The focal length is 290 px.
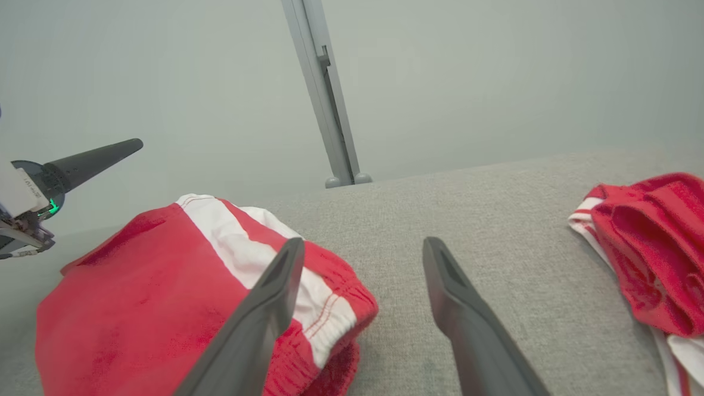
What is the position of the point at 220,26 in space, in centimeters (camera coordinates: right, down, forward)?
(-25.7, -33.3, 58.4)

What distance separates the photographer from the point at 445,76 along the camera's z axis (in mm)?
571

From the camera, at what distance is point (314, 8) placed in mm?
552

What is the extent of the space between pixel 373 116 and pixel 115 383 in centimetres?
58.0

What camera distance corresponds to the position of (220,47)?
60.3 cm

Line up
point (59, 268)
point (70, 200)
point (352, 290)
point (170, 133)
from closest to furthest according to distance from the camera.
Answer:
point (352, 290) < point (59, 268) < point (170, 133) < point (70, 200)

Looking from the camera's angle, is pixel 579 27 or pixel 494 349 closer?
pixel 494 349

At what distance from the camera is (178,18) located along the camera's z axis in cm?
58.6

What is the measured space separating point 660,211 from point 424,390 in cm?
14.6

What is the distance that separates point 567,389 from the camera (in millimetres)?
114

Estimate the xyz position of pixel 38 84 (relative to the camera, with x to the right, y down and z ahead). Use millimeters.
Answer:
(-745, -269, 682)

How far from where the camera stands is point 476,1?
0.508 metres

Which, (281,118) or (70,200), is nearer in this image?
(281,118)

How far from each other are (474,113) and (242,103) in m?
0.490

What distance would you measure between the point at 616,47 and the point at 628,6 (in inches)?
2.51

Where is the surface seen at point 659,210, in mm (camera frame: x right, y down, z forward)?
(154, 6, 139)

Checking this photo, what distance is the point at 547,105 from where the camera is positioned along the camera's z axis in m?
0.570

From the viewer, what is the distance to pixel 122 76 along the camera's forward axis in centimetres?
65.3

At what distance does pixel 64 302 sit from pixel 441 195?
1.026 feet

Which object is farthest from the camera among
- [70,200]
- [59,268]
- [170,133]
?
[70,200]

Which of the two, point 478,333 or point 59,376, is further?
point 59,376

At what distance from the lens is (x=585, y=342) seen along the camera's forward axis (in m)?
0.129

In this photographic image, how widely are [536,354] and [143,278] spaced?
256mm
